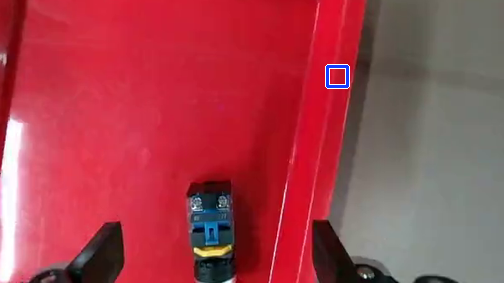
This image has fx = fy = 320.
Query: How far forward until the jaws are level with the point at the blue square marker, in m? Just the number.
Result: 0.064
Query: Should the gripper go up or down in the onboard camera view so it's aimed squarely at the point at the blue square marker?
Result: up
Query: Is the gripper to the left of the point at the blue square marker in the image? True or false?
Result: True
